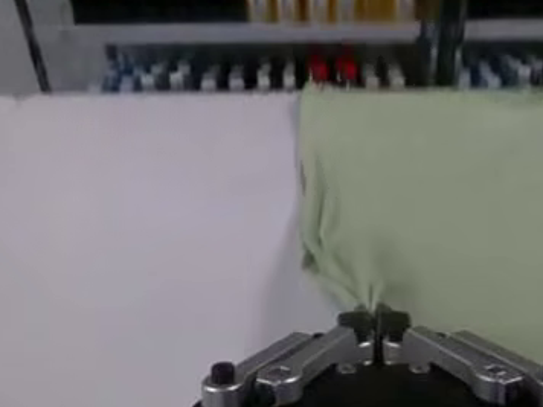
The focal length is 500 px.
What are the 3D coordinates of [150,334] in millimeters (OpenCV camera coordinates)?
(-68, 75, 302)

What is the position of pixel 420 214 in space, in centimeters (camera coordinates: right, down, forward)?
(11.8, 0.8, 38.6)

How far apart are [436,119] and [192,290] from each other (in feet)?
1.11

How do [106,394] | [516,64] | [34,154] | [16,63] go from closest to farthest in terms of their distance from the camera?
[106,394]
[34,154]
[516,64]
[16,63]

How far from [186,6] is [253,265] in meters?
1.08

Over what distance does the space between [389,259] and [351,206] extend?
0.07 metres

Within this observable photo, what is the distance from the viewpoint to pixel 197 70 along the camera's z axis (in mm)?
1447

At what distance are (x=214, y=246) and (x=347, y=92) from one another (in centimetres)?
30.8

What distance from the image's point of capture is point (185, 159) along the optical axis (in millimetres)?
483

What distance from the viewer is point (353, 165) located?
0.46m

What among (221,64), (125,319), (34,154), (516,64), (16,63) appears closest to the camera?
(125,319)

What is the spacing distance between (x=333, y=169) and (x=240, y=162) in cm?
8.7

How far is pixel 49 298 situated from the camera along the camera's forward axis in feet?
1.10

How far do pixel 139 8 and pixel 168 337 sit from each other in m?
1.15

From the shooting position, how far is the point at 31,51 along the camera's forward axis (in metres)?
1.24

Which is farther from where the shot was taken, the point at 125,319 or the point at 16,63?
the point at 16,63

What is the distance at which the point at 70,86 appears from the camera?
1358mm

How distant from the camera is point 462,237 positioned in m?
0.36

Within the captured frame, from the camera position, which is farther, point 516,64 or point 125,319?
point 516,64

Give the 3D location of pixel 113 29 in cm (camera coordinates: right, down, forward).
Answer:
(-37.5, -41.9, 126.9)

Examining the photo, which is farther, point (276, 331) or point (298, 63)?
point (298, 63)

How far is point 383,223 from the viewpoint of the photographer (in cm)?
37.9

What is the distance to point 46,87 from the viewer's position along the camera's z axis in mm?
1278
